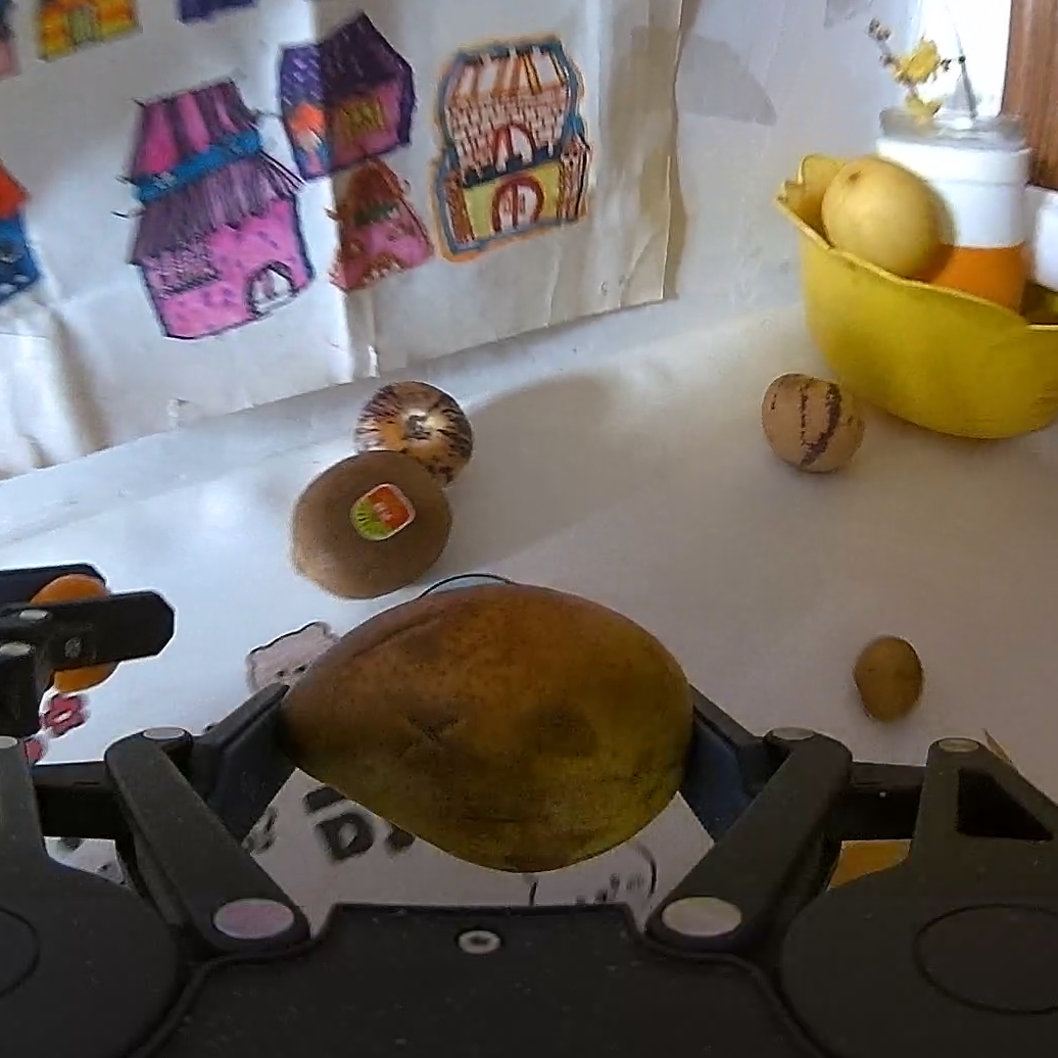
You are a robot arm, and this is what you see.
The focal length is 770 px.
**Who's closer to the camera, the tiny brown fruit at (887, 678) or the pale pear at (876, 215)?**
the tiny brown fruit

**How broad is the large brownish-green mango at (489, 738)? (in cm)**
5.7 cm

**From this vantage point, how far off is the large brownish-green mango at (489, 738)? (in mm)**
102 mm

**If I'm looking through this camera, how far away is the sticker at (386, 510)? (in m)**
0.279 m

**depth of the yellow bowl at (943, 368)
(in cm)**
30.8 cm

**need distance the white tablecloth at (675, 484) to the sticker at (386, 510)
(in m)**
0.141 m

